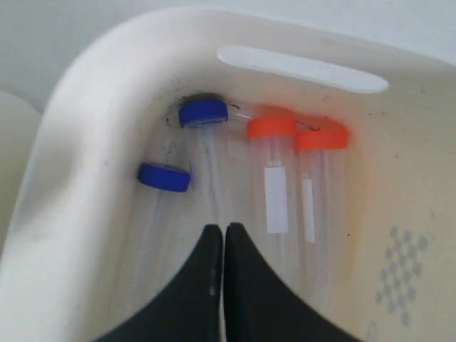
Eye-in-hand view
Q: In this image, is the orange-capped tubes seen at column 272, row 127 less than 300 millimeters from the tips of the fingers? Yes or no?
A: Yes
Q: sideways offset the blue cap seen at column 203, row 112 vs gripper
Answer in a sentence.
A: To be in line with the blue cap seen at column 203, row 112, the fingertips should slide 1.4 centimeters to the left.
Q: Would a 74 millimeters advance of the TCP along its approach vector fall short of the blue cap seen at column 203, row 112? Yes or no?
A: Yes
